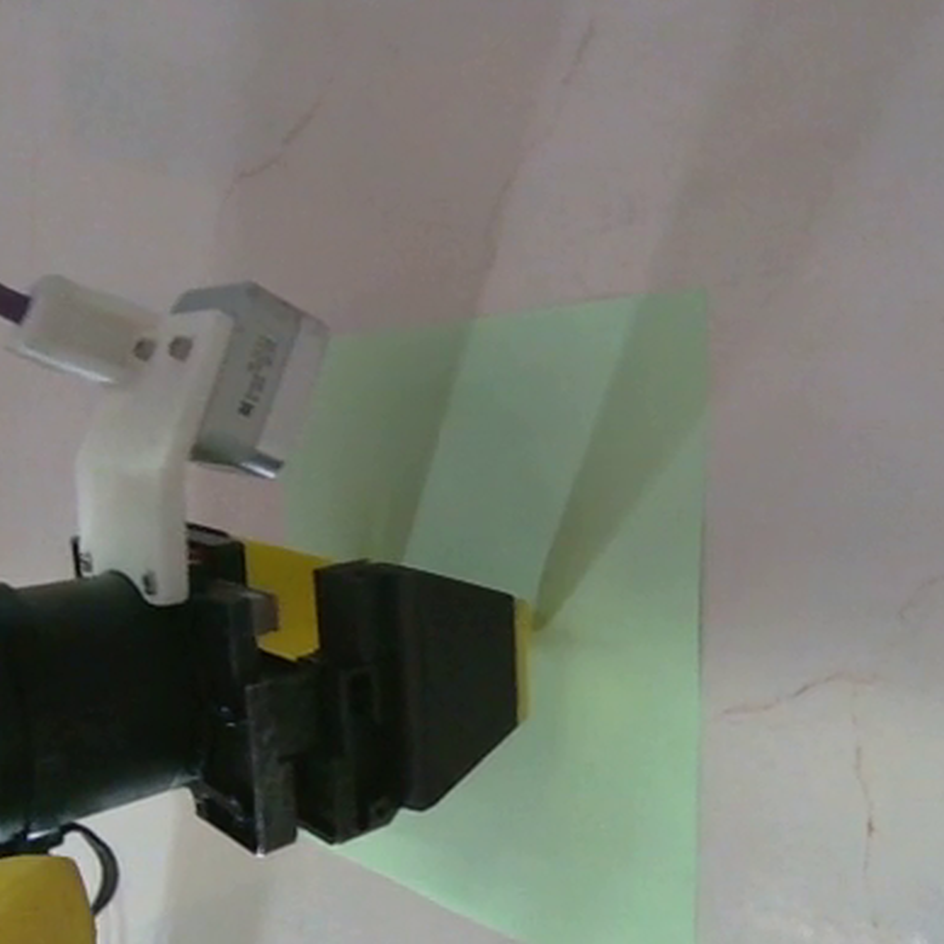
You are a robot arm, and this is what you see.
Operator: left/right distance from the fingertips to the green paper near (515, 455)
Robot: left 1.4 centimetres
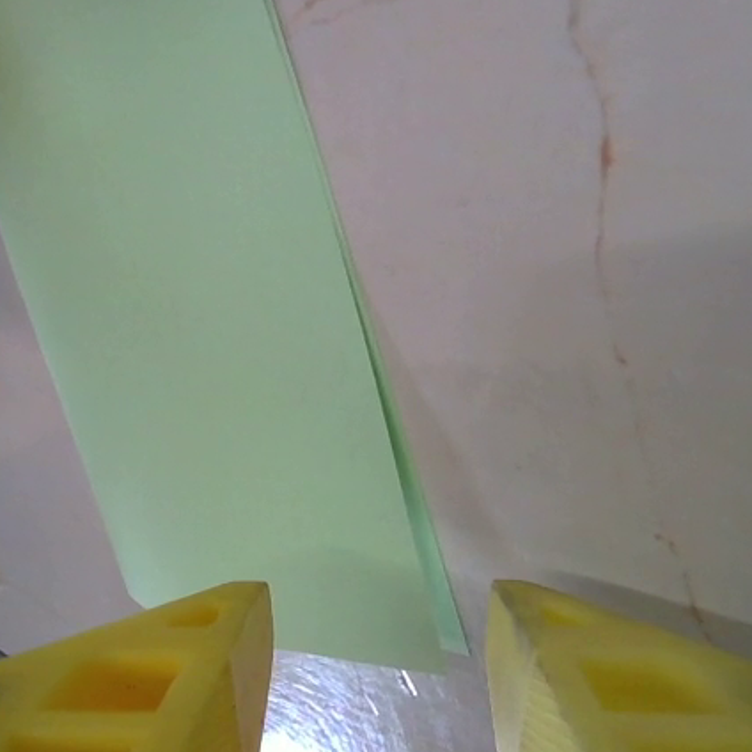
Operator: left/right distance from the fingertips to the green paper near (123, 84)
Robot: left 4.4 centimetres
